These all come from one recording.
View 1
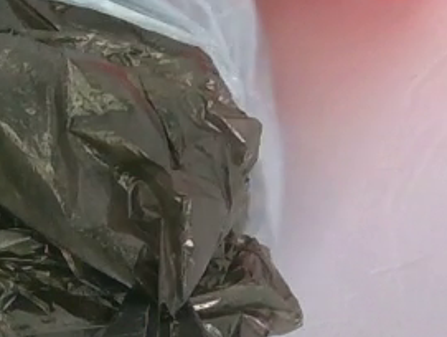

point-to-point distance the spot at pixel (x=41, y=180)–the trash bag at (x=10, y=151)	1 centimeter.
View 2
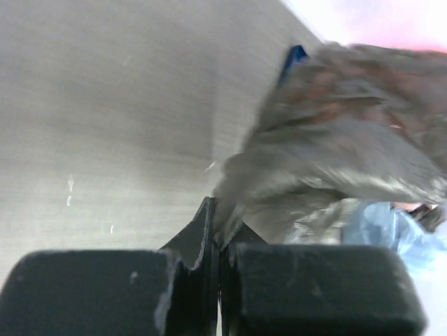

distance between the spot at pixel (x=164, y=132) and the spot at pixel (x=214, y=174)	10 centimeters.
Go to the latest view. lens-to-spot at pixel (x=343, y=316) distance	3 centimeters.
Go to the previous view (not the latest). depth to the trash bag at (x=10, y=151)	13 centimeters.
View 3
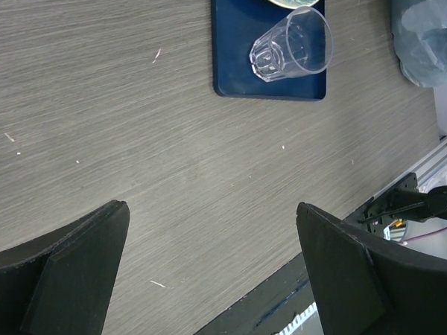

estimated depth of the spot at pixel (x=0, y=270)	6 centimeters.
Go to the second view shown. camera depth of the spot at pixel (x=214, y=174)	40 centimeters.
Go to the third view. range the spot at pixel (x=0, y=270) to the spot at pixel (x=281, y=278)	49 centimeters.
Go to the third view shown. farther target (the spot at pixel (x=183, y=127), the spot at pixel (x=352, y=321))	The spot at pixel (x=183, y=127).
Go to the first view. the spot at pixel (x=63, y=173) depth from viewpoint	13 centimeters.
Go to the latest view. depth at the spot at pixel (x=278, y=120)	47 centimeters.
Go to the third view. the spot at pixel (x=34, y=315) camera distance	7 centimeters.
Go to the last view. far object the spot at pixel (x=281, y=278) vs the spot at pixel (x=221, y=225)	The spot at pixel (x=281, y=278).
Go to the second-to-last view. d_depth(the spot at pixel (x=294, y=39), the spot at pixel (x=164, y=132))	20 centimeters.
